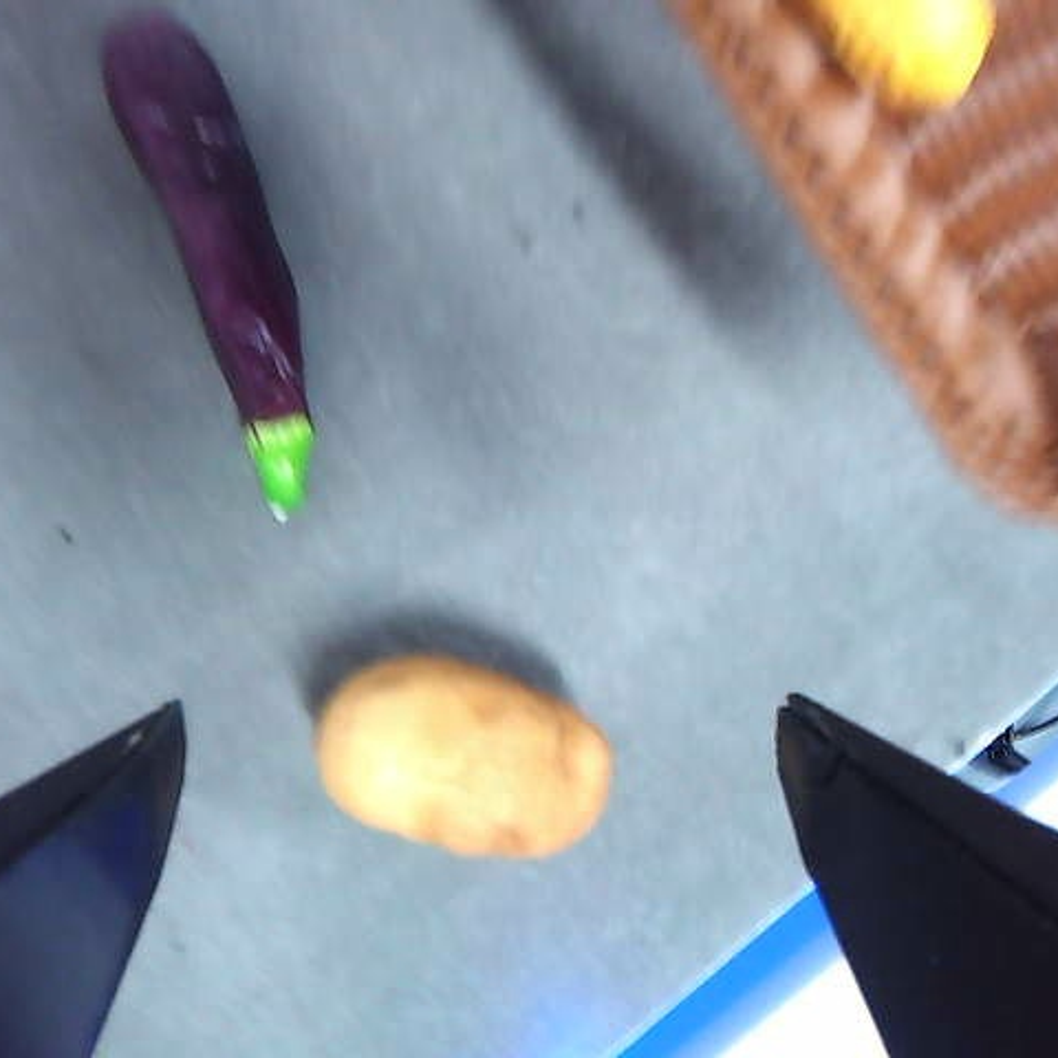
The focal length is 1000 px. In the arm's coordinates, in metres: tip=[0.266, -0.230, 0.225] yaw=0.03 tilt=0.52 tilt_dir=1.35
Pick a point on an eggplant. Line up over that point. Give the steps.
Eggplant: pixel (166, 89)
Where the gripper would land: (408, 703)
Error right in the picture ≈ -0.075 m
Error up in the picture ≈ 0.193 m
Picture right, in the arm's axes = (cos(yaw), sin(yaw)) = (cos(0.03), sin(0.03)) = (1.000, 0.030)
Picture up, in the arm's axes = (-sin(yaw), cos(yaw)) = (-0.030, 1.000)
Move = error right · picture right + error up · picture up = -0.075 · (1.000, 0.030) + 0.193 · (-0.030, 1.000) = (-0.081, 0.191) m
Goal = tip + move = (0.266, -0.230) + (-0.081, 0.191) = (0.185, -0.039) m
Distance to move = √((-0.081)² + 0.191²) = 0.207 m
Lined up before moving (within 0.02 m)? 0.207 ≥ 0.02, so no
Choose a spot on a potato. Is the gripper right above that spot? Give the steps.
Potato: pixel (439, 750)
Where the gripper would land: (408, 703)
Error right in the picture ≈ 0.010 m
Error up in the picture ≈ -0.013 m
Picture right, in the arm's axes = (cos(yaw), sin(yaw)) = (cos(0.03), sin(0.03)) = (1.000, 0.030)
Picture up, in the arm's axes = (-sin(yaw), cos(yaw)) = (-0.030, 1.000)
Move = error right · picture right + error up · picture up = 0.010 · (1.000, 0.030) + (-0.013) · (-0.030, 1.000) = (0.010, -0.013) m
Goal = tip + move = (0.266, -0.230) + (0.010, -0.013) = (0.276, -0.243) m
Distance to move = √(0.010² + (-0.013)²) = 0.016 m
Lined up (within 0.02 m)? 0.016 < 0.02, so yes
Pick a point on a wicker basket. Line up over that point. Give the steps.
Wicker basket: pixel (992, 230)
Where the gripper would land: (408, 703)
Error right in the picture ≈ 0.165 m
Error up in the picture ≈ 0.133 m
Picture right, in the arm's axes = (cos(yaw), sin(yaw)) = (cos(0.03), sin(0.03)) = (1.000, 0.030)
Picture up, in the arm's axes = (-sin(yaw), cos(yaw)) = (-0.030, 1.000)
Move = error right · picture right + error up · picture up = 0.165 · (1.000, 0.030) + 0.133 · (-0.030, 1.000) = (0.161, 0.138) m
Goal = tip + move = (0.266, -0.230) + (0.161, 0.138) = (0.427, -0.092) m
Distance to move = √(0.161² + 0.138²) = 0.212 m
Lined up before moving (within 0.02 m)? 0.212 ≥ 0.02, so no
